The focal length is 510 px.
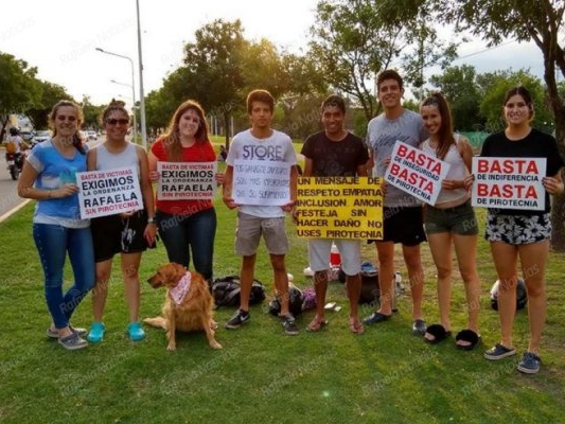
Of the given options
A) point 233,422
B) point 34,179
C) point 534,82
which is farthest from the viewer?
point 534,82

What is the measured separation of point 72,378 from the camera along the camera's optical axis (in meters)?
4.27

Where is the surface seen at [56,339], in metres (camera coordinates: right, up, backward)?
(-2.24, -1.27, -5.07)

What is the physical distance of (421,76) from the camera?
1683 centimetres

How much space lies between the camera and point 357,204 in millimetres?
4920

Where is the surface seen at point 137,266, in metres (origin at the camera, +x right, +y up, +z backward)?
(-1.41, -0.53, -4.94)

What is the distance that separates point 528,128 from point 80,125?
3955mm

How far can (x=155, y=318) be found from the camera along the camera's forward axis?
551 cm

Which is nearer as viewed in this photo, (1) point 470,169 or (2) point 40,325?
(1) point 470,169

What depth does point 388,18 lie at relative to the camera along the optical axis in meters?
8.82

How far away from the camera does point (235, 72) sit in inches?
1321

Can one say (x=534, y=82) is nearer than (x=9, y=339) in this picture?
No

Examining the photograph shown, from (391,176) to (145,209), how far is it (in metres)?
2.38

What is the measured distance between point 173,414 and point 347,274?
2142mm

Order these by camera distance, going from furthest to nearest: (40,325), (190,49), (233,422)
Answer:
(190,49) → (40,325) → (233,422)

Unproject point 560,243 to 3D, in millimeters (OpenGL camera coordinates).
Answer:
(4704, -530, -8546)

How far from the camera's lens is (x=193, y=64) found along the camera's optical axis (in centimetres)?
3484

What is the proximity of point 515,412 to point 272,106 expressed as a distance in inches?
132

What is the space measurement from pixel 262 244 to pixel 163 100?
43751mm

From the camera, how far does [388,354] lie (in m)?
4.65

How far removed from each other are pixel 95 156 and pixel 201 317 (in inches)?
71.4

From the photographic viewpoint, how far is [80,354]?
4737 millimetres

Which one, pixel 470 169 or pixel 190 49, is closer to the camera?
pixel 470 169
